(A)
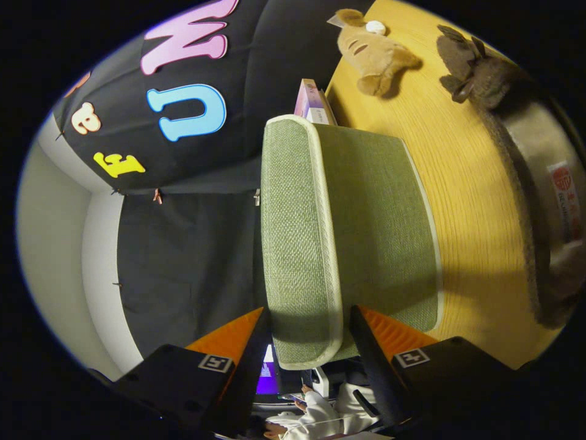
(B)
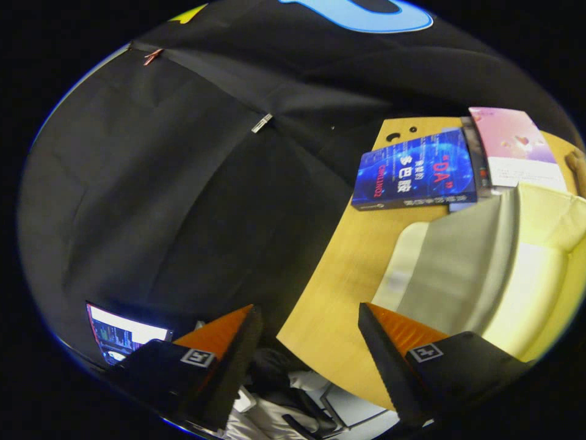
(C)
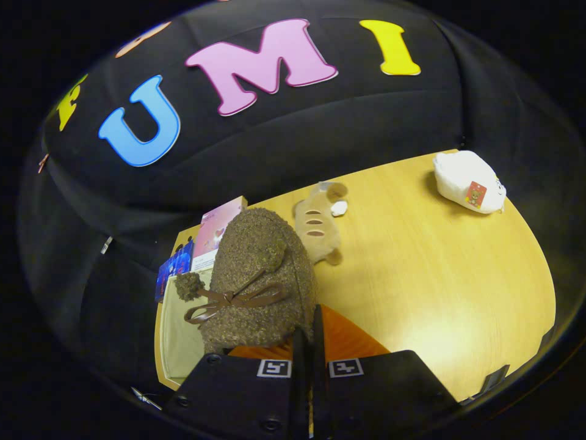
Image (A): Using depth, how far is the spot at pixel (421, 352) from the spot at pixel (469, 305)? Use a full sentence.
The spot at pixel (421, 352) and the spot at pixel (469, 305) sit about 0.132 m from each other.
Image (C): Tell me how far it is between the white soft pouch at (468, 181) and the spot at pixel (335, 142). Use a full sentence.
As the crow flies, the white soft pouch at (468, 181) to the spot at pixel (335, 142) is 0.424 m.
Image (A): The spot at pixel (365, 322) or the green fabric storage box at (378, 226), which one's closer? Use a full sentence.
Depth-wise, of the green fabric storage box at (378, 226) and the spot at pixel (365, 322), the nearer is the spot at pixel (365, 322).
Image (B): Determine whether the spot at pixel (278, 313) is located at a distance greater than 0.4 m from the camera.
yes
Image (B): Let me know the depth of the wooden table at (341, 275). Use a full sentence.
The scene depth at the wooden table at (341, 275) is 0.415 m.
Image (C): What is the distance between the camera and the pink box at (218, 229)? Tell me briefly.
The depth of the pink box at (218, 229) is 0.511 m.
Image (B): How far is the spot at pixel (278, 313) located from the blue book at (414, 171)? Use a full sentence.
The segment joining the spot at pixel (278, 313) and the blue book at (414, 171) has a length of 0.909 m.
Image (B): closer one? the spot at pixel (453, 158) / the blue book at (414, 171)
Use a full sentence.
Comparing the spot at pixel (453, 158) with the blue book at (414, 171), the nearer to the camera is the spot at pixel (453, 158).
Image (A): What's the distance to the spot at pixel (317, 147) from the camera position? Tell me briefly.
The spot at pixel (317, 147) sits 0.155 m from the camera.
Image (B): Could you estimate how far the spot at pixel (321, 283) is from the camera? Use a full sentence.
The scene depth at the spot at pixel (321, 283) is 0.441 m.
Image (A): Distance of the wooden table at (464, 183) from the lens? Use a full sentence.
The wooden table at (464, 183) is at a depth of 0.135 m.
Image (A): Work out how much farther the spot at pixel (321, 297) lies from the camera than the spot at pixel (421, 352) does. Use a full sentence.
Measured from the camera, the spot at pixel (321, 297) sits behind the spot at pixel (421, 352) by 0.072 m.
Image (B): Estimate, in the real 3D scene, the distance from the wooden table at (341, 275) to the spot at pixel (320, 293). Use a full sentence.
Measured in 3D, the distance from the wooden table at (341, 275) to the spot at pixel (320, 293) is 0.071 m.
